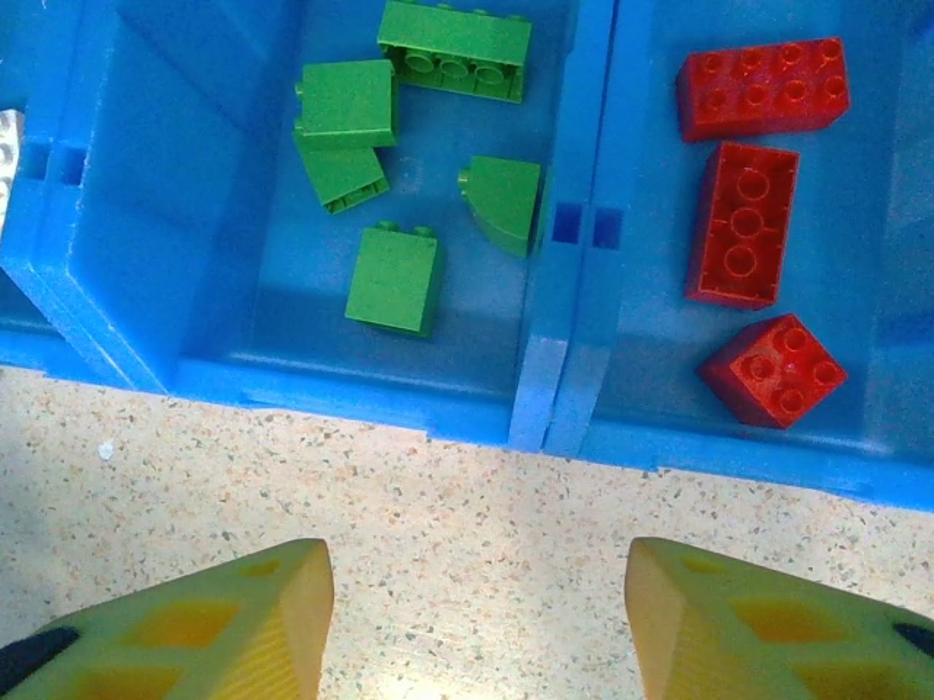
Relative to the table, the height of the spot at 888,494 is fifty-six millimetres.
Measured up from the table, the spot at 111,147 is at one hundred five millimetres.
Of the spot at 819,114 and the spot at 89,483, the spot at 89,483 is lower.
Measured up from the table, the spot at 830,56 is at twenty-four millimetres.
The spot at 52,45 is one hundred twelve millimetres above the table.
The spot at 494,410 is fifty-eight millimetres above the table.
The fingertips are one hundred sixty-six millimetres off the table.
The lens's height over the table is two hundred sixty-one millimetres.
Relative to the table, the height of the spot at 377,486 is zero millimetres.
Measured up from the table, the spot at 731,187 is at twenty-three millimetres.
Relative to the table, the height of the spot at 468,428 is fifty-seven millimetres.
